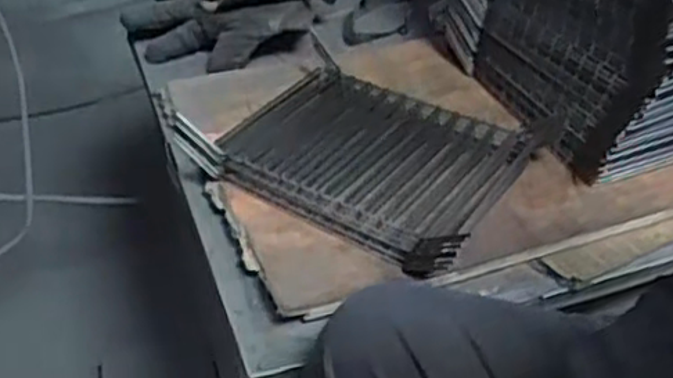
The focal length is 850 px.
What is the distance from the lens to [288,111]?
33.56 inches

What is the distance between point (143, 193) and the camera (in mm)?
1224

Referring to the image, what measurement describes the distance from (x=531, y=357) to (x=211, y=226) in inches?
13.16

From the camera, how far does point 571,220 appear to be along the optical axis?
2.567ft

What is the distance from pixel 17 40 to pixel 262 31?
2.465 ft

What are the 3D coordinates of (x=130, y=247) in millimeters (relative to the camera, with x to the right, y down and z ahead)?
(-299, 84, 1256)

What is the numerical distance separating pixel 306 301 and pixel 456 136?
24.7cm

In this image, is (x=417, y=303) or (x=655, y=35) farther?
(x=655, y=35)

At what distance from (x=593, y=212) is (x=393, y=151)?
0.640ft

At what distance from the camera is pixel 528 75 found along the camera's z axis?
884mm

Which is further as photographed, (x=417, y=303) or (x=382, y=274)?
(x=382, y=274)

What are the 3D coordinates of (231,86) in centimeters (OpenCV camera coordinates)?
(-11.5, -11.3, 93.7)

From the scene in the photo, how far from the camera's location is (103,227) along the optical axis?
1238mm

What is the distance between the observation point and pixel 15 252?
3.922ft

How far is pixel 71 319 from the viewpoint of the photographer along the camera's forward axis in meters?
1.237

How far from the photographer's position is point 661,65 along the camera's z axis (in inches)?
28.73

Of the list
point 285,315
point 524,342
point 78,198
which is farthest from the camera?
point 78,198

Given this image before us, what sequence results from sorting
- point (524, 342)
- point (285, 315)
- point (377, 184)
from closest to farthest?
point (524, 342) → point (285, 315) → point (377, 184)

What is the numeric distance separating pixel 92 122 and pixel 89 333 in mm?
589

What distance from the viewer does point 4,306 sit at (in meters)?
1.205

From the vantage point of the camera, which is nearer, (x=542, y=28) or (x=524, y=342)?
(x=524, y=342)

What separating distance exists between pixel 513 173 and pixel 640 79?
144 mm

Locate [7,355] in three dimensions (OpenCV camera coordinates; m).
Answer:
(-0.456, 0.230, 1.207)
